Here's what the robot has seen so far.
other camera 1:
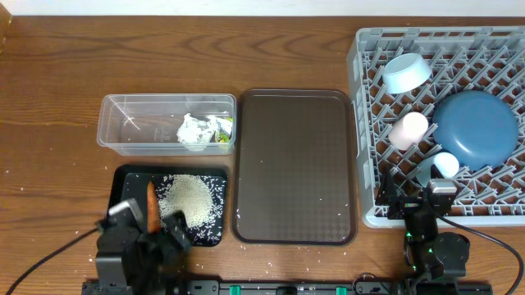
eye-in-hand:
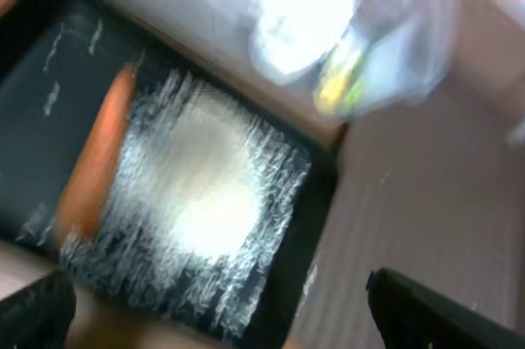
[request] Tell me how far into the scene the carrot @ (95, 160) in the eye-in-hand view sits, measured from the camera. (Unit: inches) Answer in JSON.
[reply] {"value_in": 8.5}
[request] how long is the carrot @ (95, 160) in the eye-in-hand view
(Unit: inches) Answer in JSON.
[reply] {"value_in": 5.5}
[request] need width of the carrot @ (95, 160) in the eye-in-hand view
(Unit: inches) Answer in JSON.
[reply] {"value_in": 1.0}
